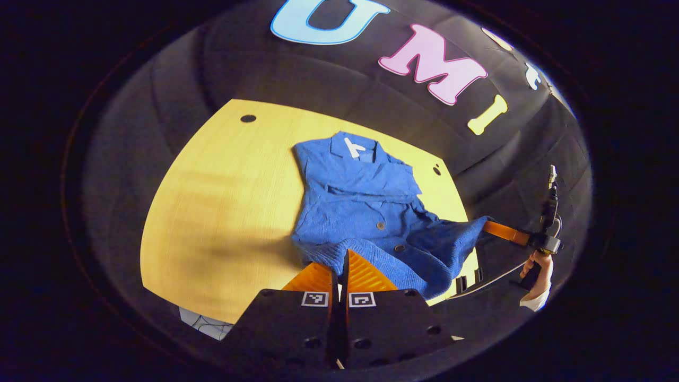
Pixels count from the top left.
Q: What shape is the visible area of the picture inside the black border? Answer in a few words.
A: Rounded, like an oval
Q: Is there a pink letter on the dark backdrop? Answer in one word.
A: Yes
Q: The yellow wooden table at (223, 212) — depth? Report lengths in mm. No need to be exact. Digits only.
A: 309
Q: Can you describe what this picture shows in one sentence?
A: Through a round fisheye view, a gripper with orange fingers reaches toward a partly folded blue garment on a light wooden table, with another gripper held by a hand at the right and colorful letters on the dark backdrop.
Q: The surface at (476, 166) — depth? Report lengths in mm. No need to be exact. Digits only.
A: 781
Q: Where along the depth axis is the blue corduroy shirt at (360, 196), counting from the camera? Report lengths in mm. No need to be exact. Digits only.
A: 449
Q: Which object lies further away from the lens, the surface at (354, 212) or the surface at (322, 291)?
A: surface at (354, 212)
